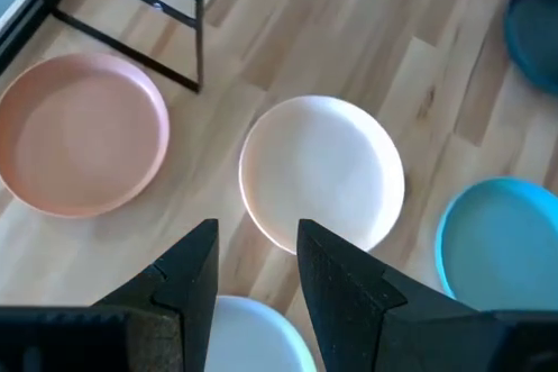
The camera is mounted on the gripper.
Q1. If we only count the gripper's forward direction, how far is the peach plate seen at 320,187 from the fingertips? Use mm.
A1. 292

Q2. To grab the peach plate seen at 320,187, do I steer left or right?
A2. right

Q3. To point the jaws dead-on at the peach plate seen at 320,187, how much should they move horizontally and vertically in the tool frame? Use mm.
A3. right by 92; down by 103

